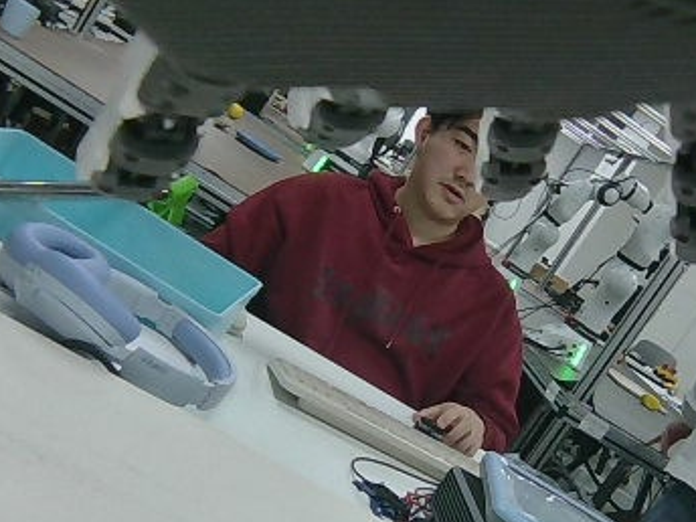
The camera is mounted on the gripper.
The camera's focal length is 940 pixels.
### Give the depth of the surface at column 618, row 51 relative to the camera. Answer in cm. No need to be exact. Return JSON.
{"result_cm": 10}

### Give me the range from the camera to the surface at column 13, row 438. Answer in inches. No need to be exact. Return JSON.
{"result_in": 21}

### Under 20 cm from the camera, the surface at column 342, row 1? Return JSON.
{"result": true}

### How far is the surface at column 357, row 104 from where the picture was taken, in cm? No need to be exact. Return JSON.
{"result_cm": 17}

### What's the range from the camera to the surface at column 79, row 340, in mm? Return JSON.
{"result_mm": 727}

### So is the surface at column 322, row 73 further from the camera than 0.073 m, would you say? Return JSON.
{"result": true}

